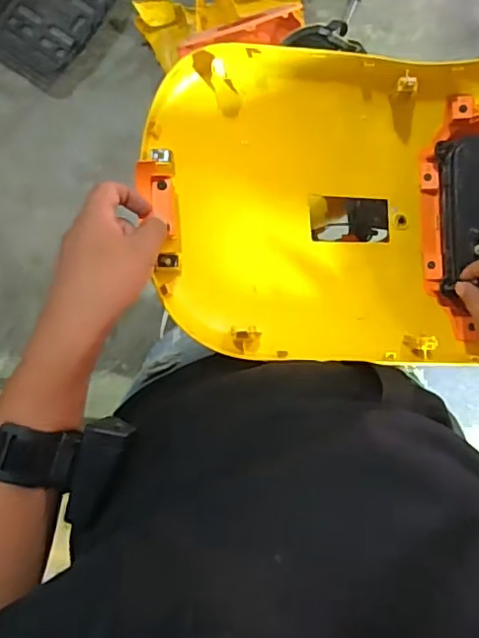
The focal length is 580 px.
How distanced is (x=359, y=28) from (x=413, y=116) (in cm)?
89.6

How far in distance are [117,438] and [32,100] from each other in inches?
44.85

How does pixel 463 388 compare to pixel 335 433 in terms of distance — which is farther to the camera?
pixel 463 388

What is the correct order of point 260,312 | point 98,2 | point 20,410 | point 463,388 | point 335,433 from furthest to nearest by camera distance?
point 463,388
point 98,2
point 260,312
point 20,410
point 335,433

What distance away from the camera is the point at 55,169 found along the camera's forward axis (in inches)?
54.48

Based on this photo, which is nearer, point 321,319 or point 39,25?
point 321,319

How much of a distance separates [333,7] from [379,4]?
11.4 cm

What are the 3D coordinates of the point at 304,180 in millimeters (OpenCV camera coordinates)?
(69, -145, 596)

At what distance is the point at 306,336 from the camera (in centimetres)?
55.7

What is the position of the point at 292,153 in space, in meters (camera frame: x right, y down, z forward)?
(0.056, -0.172, 0.588)

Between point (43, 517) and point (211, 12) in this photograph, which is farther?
point (211, 12)

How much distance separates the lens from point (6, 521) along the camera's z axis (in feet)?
1.35

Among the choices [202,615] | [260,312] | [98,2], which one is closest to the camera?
[202,615]

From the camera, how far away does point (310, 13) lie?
1.35 meters

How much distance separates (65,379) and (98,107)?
1.11 meters

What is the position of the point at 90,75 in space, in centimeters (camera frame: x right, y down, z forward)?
(-34.0, -56.7, 134.9)

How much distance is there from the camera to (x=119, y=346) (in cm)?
141.0

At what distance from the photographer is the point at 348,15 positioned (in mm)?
1353

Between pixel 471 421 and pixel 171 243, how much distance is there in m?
1.15

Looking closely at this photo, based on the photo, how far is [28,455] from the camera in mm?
416

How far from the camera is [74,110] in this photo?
1359mm

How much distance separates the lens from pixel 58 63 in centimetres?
130.2

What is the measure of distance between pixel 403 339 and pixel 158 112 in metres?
0.33
